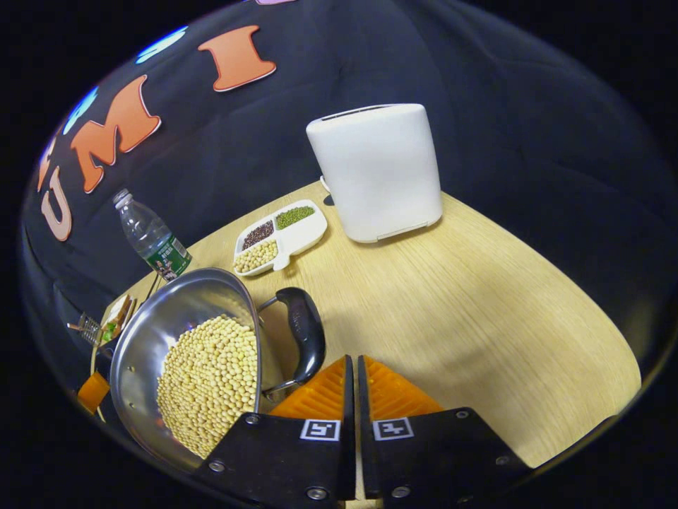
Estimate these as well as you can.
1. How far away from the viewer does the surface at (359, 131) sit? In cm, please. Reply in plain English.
I'd estimate 15.5 cm.
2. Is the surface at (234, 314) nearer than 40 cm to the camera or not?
Yes.
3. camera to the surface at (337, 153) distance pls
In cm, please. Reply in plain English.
It's roughly 17.0 cm from the lens.
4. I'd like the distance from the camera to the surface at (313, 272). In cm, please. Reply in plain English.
Around 24.0 cm.
